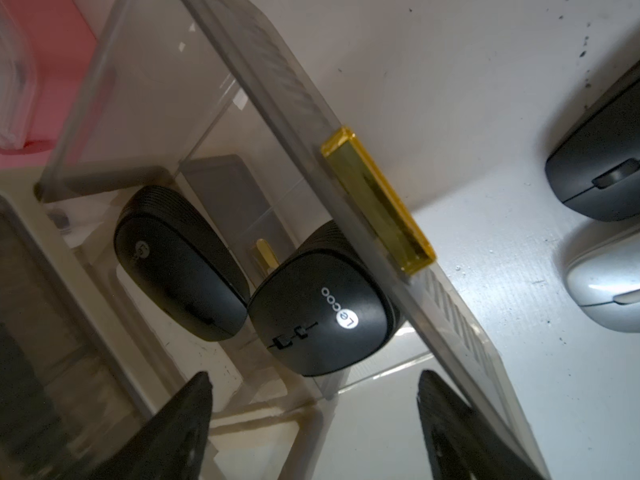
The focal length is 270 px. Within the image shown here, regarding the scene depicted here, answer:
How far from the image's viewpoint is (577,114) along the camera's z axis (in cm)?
15.5

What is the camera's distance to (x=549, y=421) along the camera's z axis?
0.707 feet

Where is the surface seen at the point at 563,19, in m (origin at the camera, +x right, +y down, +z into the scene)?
(0.127, -0.108, 0.145)

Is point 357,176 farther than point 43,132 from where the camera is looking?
No

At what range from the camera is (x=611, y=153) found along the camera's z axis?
0.139m

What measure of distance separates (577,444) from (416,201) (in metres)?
0.212

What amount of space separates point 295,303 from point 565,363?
0.668ft

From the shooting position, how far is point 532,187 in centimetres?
17.3

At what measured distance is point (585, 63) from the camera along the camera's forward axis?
147 millimetres

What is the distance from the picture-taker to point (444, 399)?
0.284ft

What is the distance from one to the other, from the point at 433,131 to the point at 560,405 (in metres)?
0.212

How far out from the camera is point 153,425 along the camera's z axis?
0.071 metres

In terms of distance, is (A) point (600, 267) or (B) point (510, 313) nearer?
(A) point (600, 267)

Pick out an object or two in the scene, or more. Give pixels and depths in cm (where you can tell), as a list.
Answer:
- inner mouse (179,266): 14.4 cm
- pulled-out drawer (296,103)

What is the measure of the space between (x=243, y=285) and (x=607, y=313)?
0.717 feet

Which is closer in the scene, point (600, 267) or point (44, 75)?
point (600, 267)

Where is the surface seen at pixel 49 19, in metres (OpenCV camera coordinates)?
(-0.244, -0.185, 0.230)

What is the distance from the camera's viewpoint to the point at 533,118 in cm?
16.2
